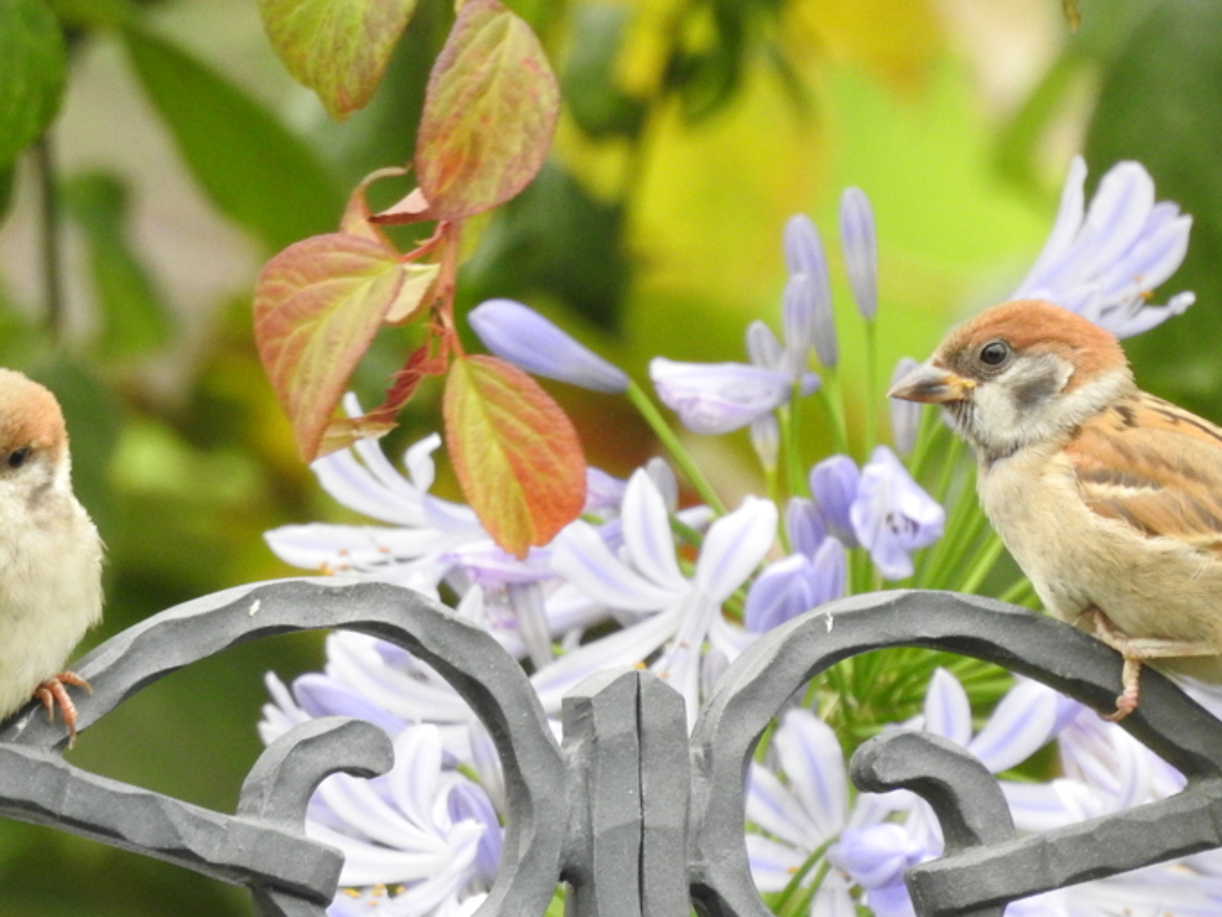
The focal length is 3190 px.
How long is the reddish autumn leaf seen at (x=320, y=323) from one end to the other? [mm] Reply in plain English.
A ruler laid along the reddish autumn leaf seen at (x=320, y=323) would read about 42 millimeters.

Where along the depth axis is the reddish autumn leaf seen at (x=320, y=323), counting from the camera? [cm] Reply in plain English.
Seen from the camera, the reddish autumn leaf seen at (x=320, y=323) lies at a depth of 60.4 centimeters.

